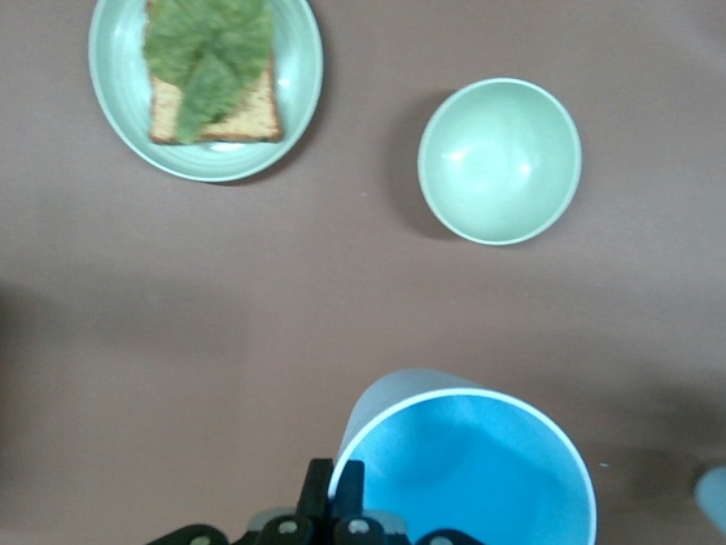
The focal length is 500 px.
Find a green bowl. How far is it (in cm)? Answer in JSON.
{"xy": [499, 156], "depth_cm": 45.6}
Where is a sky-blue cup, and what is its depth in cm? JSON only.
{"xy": [459, 454], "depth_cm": 22.1}
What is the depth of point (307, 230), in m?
0.48
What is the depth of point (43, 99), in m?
0.46
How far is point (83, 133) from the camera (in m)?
0.46
